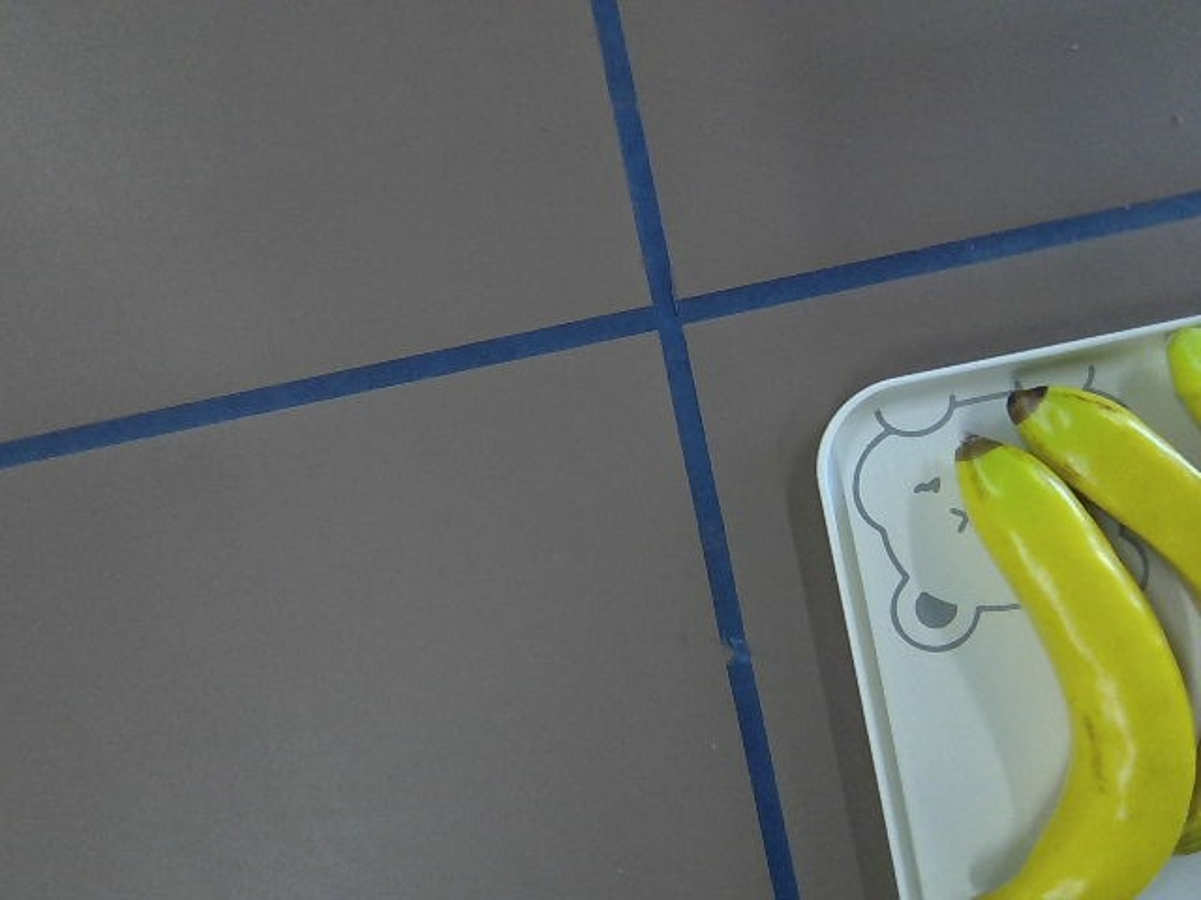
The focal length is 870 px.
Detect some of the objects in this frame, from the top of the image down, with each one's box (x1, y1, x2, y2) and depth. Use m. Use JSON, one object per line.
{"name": "white tray", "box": [818, 317, 1201, 900], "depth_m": 0.346}
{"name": "yellow banana", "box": [1008, 386, 1201, 853], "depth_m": 0.312}
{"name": "yellow banana", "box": [955, 437, 1195, 900], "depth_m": 0.319}

